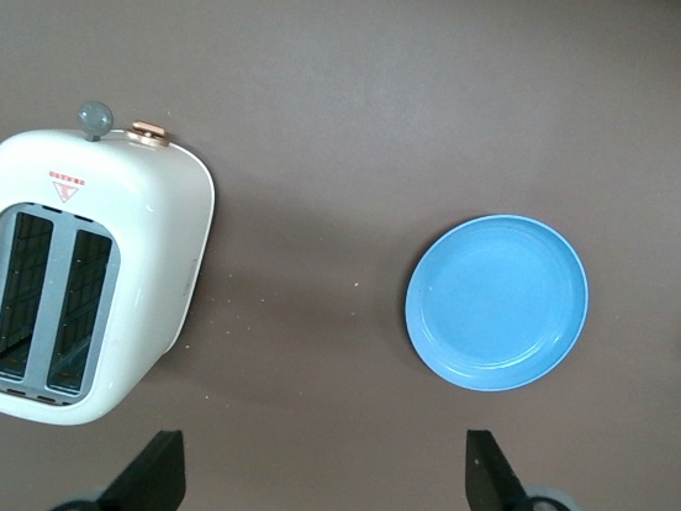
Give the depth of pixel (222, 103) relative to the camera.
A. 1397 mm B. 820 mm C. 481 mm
C
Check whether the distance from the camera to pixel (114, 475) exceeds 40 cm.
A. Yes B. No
A
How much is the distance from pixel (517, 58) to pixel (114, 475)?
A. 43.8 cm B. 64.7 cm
B
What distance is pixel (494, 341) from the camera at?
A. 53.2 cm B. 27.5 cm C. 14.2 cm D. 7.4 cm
A
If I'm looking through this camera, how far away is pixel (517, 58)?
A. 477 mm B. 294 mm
A
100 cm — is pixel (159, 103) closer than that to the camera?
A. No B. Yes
B
